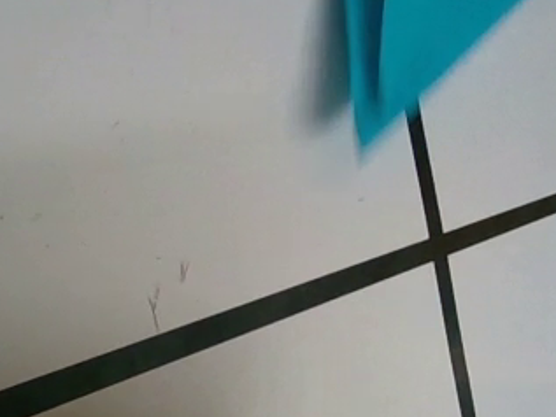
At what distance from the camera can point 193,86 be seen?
0.094m

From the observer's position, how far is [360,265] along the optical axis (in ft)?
0.360

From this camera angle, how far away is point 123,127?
8.7cm

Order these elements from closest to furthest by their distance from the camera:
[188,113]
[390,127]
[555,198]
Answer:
[188,113]
[390,127]
[555,198]

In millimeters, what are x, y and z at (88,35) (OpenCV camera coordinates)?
(-23, -20, 85)

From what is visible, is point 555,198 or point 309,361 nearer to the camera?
point 309,361

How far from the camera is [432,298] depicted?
120mm

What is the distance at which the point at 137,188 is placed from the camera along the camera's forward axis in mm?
87

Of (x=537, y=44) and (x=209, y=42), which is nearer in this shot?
(x=209, y=42)

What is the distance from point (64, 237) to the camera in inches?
3.15

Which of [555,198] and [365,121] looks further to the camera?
[555,198]

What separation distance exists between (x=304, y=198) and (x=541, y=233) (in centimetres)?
6.3

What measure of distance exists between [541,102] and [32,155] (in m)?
0.107

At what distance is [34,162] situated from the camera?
0.079 metres

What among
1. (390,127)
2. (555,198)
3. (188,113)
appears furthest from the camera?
(555,198)

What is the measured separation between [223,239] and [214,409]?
23 millimetres

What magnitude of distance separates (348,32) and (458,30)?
1.11 inches

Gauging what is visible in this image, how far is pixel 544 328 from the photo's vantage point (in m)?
0.141

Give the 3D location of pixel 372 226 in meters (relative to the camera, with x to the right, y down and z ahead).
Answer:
(0.015, 0.003, 0.112)

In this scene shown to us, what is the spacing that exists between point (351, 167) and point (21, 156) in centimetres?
5.2

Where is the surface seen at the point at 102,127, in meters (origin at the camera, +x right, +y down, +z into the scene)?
(-0.021, -0.010, 0.085)

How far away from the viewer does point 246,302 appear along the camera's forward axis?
9.5cm
